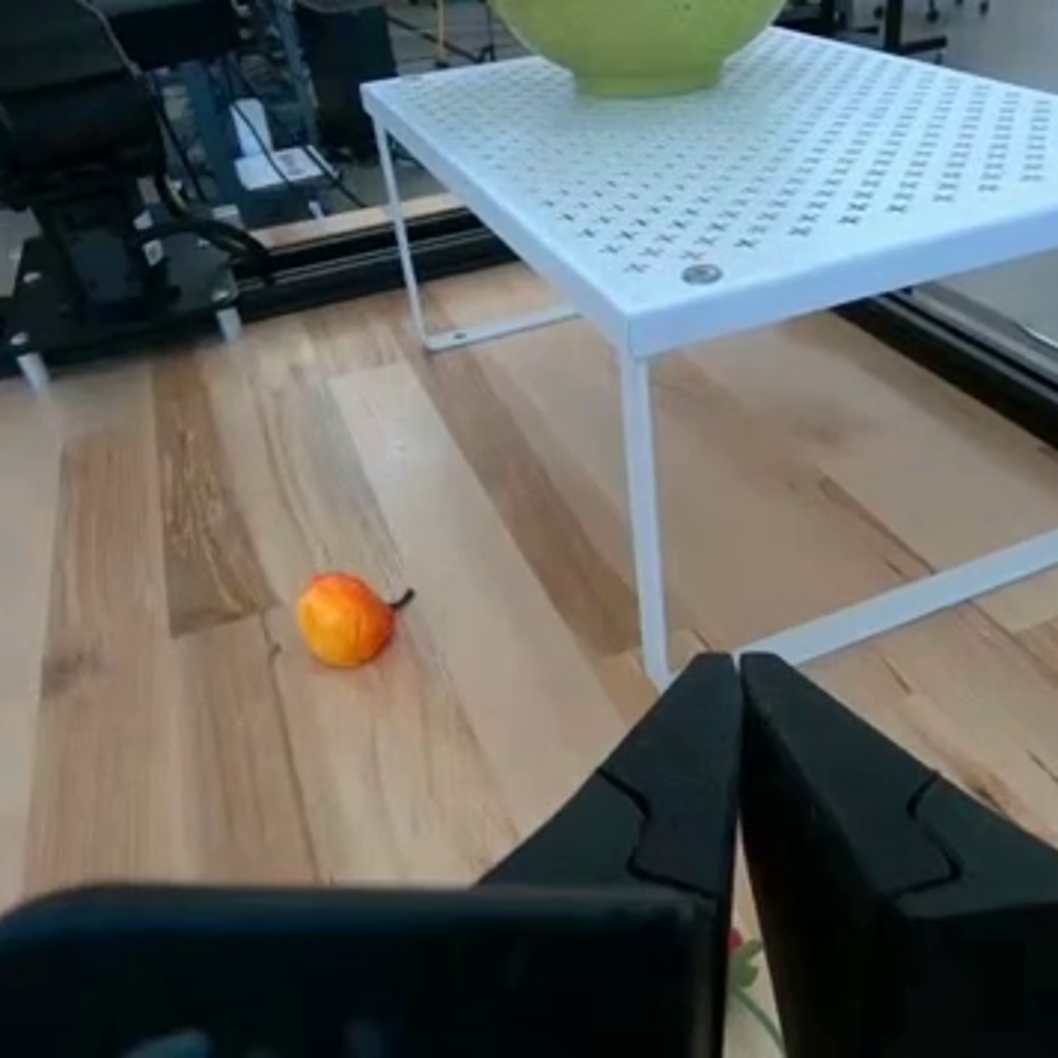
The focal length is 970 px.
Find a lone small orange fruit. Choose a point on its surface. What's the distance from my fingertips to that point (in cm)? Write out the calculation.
Where the fingertips would meet: pixel (744, 688), depth: about 10.9 cm
Lone small orange fruit: pixel (340, 619), depth: about 32.5 cm
Forward = object depth - fingertip depth = 32.5 - 10.9 = 21.6 cm
Right of the fingertips: about -11.6 cm
Down from the fingertips: about 1.4 cm
Straight-line distance = sqrt(forward^2 + right^2 + down^2) = sqrt(21.6^2 + (-11.6)^2 + 1.4^2) = 24.6 cm
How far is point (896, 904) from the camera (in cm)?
5.7
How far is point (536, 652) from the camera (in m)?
0.34
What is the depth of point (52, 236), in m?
0.52
